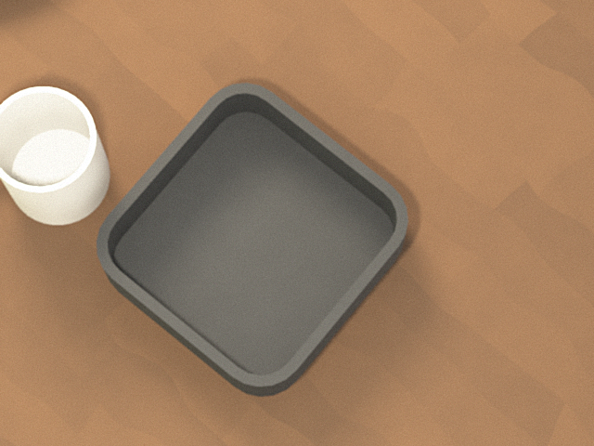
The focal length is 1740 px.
3D dist the surface at (215, 102) to the tray @ (252, 239): 9.4 cm
lens-to-tray @ (252, 239) distance: 115.3 cm
estimated depth of the surface at (215, 102): 113.5 cm
distance from camera to the surface at (571, 228): 115.8 cm
